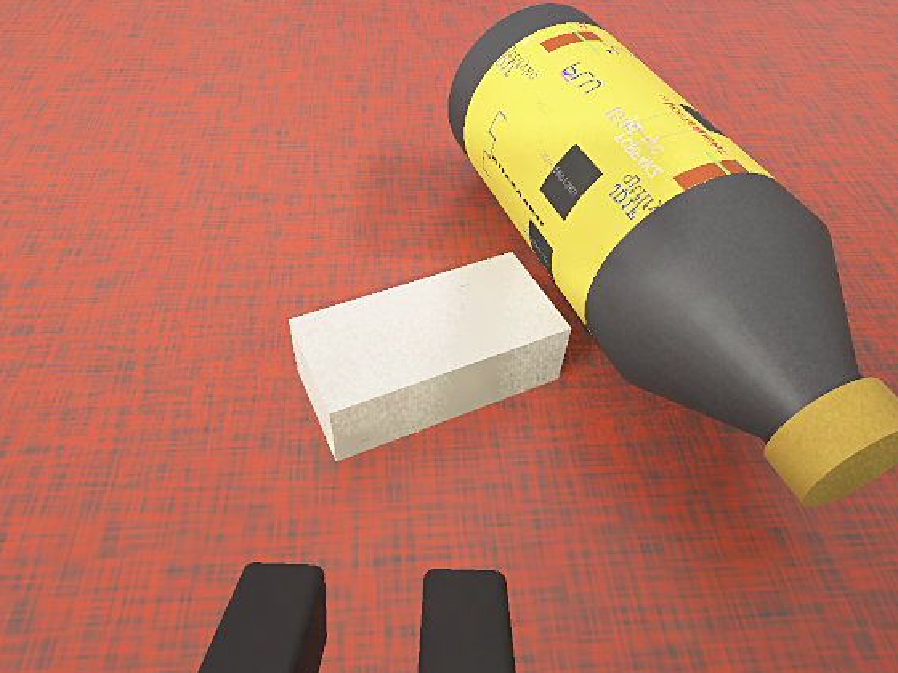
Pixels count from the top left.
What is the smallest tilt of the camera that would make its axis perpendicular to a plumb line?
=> 50°.
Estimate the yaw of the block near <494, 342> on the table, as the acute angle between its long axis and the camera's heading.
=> 61°.
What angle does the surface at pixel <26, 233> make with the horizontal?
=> 0°.
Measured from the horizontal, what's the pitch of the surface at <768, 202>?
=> 8°.
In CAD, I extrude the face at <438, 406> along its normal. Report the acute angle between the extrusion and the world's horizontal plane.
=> 0°.
